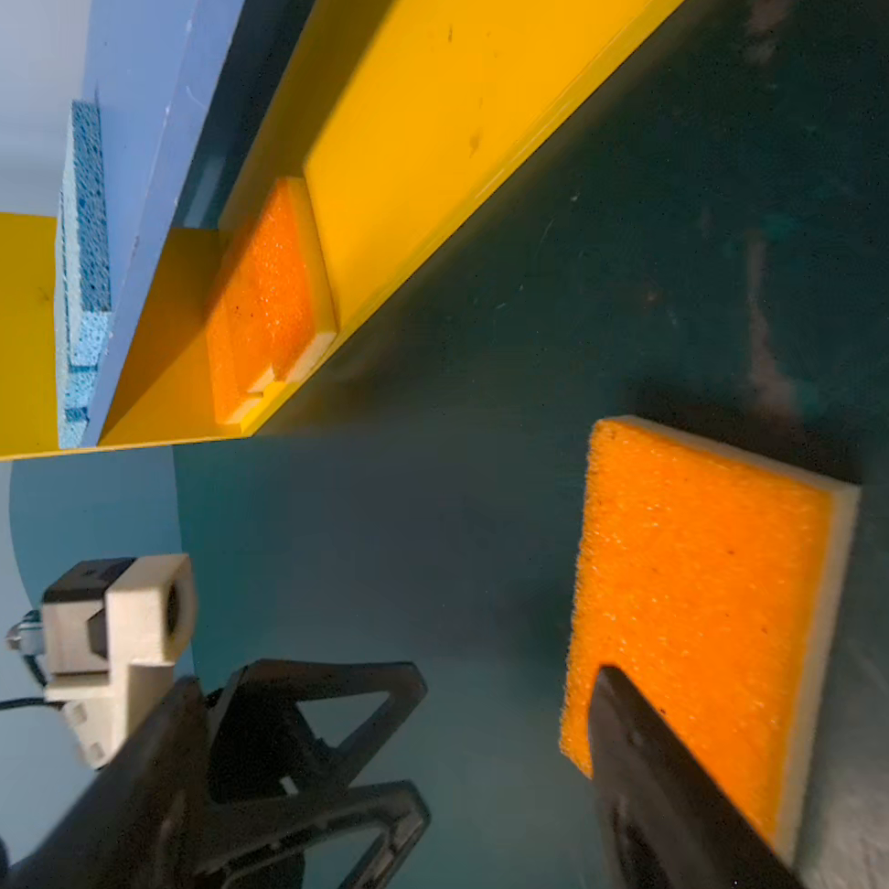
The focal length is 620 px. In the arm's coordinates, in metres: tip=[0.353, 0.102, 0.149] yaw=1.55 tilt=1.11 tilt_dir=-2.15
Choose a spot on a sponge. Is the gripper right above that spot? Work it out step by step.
Sponge: pixel (710, 590)
Going straight down, the gripper lands at: (789, 573)
Offset right in the image ~ -0.021 m
Offset up in the image ~ -0.009 m
Image right, in the arm's axes = (cos(yaw), sin(yaw)) = (cos(1.55), sin(1.55)) = (0.021, 1.000)
Image up, in the arm's axes = (-sin(yaw), cos(yaw)) = (-1.000, 0.021)
Move = offset right * image right + offset up * image up = -0.021 * (0.021, 1.000) + (-0.009) * (-1.000, 0.021) = (0.009, -0.021) m
Target = tip + move = (0.353, 0.102) + (0.009, -0.021) = (0.362, 0.081) m
Distance to move = sqrt(0.009**2 + (-0.021)**2) = 0.023 m
Lined up (within 0.02 m)? 0.023 >= 0.02, so no
